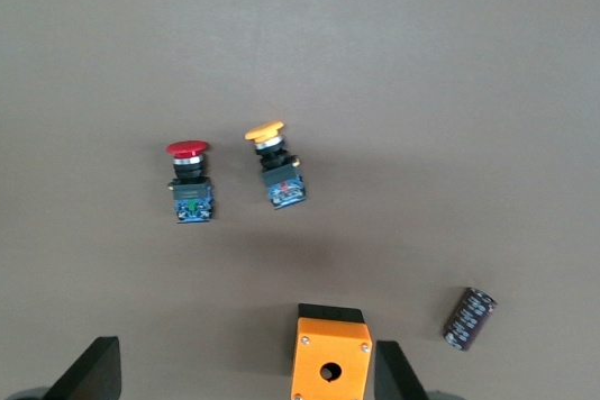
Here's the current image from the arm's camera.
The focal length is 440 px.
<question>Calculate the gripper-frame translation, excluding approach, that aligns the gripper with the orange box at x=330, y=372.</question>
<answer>Right: 0.064 m, then down: 0.152 m</answer>
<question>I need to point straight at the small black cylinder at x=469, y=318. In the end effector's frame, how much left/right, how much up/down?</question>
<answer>Right: 0.211 m, then down: 0.105 m</answer>
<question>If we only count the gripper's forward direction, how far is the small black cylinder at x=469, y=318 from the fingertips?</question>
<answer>About 0.277 m</answer>
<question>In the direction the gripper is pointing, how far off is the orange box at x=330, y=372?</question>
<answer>About 0.256 m</answer>
